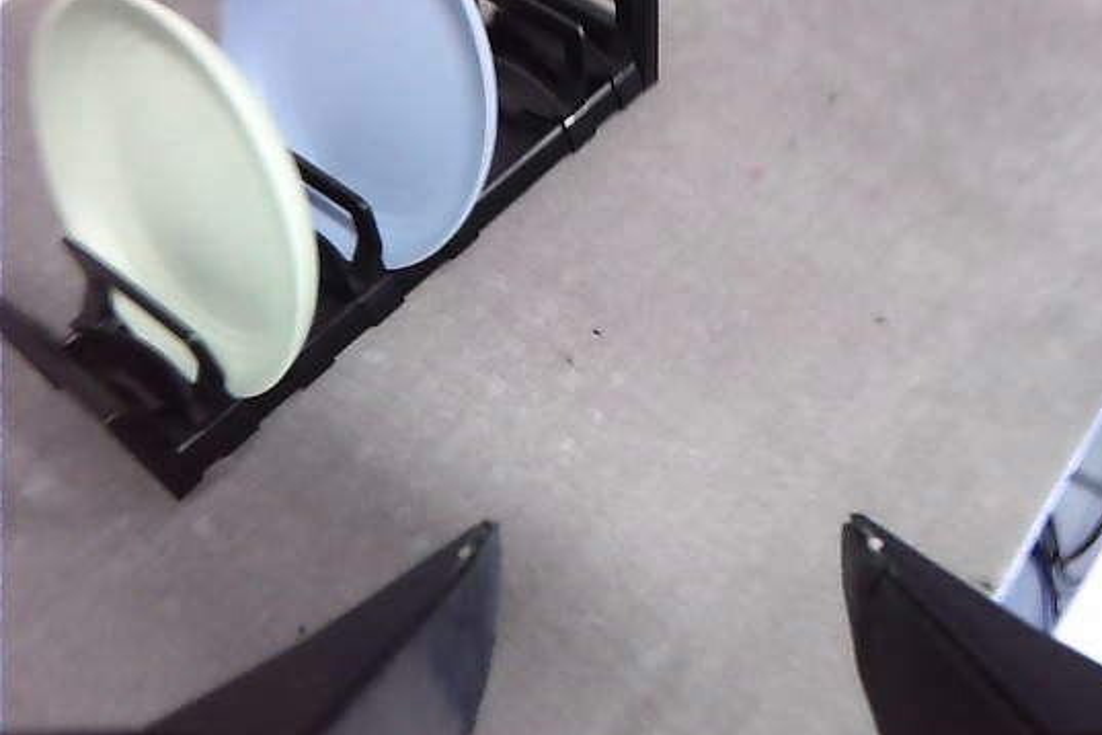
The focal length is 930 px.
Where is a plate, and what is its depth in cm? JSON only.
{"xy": [171, 173], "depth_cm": 46.5}
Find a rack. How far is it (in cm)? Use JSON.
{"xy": [571, 56], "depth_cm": 57.8}
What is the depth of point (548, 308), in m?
0.545
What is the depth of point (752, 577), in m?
0.459
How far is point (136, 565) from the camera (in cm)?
45.9
